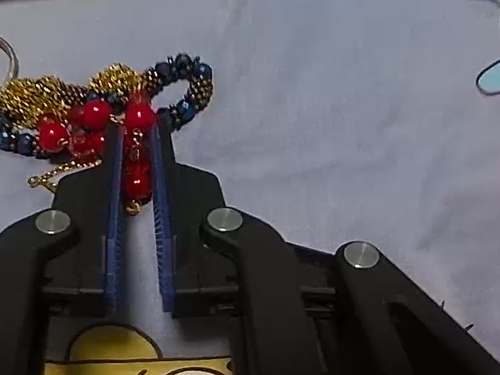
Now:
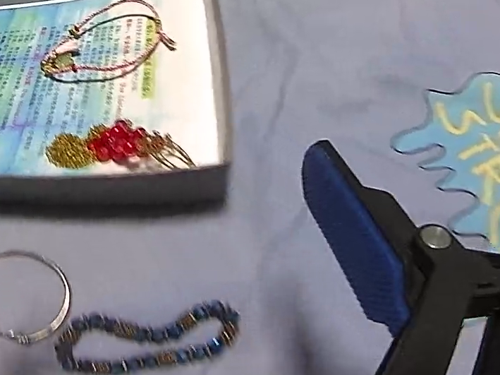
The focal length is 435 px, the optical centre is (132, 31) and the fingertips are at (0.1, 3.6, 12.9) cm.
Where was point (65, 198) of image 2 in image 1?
out of view
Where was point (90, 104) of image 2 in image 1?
out of view
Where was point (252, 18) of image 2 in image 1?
out of view
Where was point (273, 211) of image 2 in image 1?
out of view
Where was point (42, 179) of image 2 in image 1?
out of view
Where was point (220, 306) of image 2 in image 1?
[188, 61]
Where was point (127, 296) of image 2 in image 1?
[80, 59]
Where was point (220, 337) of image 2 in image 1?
[189, 98]
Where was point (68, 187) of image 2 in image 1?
out of view
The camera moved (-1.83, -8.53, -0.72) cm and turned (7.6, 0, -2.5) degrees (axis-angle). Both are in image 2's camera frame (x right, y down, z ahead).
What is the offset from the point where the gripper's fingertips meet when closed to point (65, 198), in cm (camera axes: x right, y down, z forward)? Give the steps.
In image 1: out of view, so can't triangulate
Depth by eye ≈ 19.5 cm
Right of the camera ≈ -3.2 cm
Down from the camera ≈ 8.0 cm
Offset = (right, down, depth) − fingertips = (-3.2, 8.0, 19.5) − (0.1, 3.6, 12.9) = (-3.3, 4.4, 6.6) cm
If I closed now, would that point be between the fingertips? no
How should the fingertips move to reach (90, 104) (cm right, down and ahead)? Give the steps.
In image 1: out of view, so can't triangulate
Depth by eye ≈ 26.0 cm
Right of the camera = (x − centre x) × depth ÷ focal length = (90 − 132) × 26.0 ÷ 435 = -2.5 cm
Down from the camera = (y − centre y) × depth ÷ focal length = (104 − 31) × 26.0 ÷ 435 = 4.4 cm
Offset = (right, down, depth) − fingertips = (-2.5, 4.4, 26.0) − (0.1, 3.6, 12.9) = (-2.6, 0.8, 13.1) cm
If I closed now, would that point be between the fingertips? no
